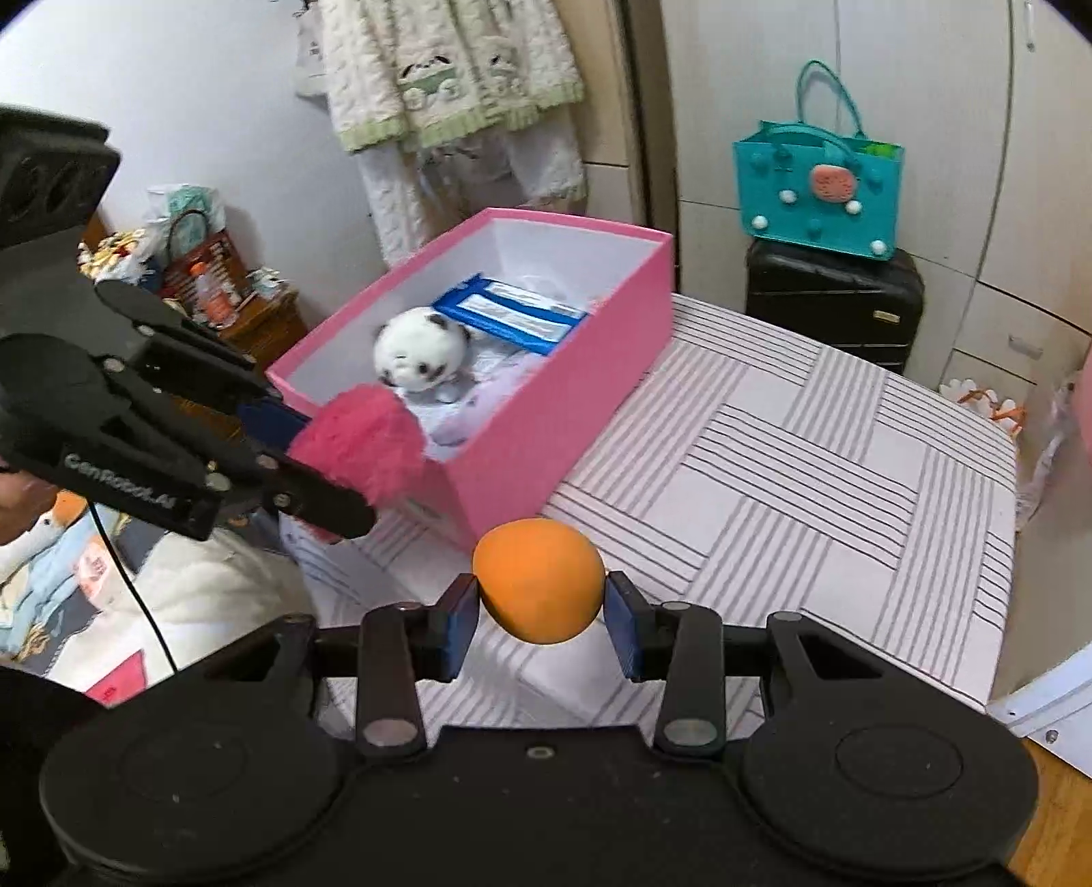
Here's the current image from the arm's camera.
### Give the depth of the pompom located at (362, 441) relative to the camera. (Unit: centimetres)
16.9 cm

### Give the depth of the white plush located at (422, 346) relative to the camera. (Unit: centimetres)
40.2 cm

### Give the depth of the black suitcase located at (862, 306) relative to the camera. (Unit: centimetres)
75.1 cm

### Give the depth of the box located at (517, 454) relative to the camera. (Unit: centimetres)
31.3 cm

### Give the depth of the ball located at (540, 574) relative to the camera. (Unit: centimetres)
13.7 cm

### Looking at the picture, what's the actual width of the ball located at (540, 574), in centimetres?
3.5 cm

